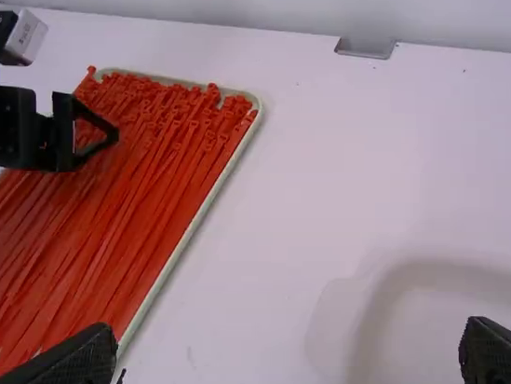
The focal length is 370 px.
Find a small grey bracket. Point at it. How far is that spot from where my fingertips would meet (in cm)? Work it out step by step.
Where the fingertips would meet: pixel (289, 340), depth ≈ 9.5 cm
Small grey bracket: pixel (348, 46), depth ≈ 42.4 cm
Ahead = object depth − fingertip depth = 42.4 − 9.5 = 32.9 cm
Right of the fingertips ≈ 7.1 cm
Down from the fingertips ≈ -22.2 cm
Distance = √(ahead² + right² + down²) = √(32.9² + 7.1² + (-22.2)²) = 40.3 cm
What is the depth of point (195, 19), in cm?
53.0
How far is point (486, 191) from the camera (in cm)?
29.4
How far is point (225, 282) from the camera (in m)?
0.299
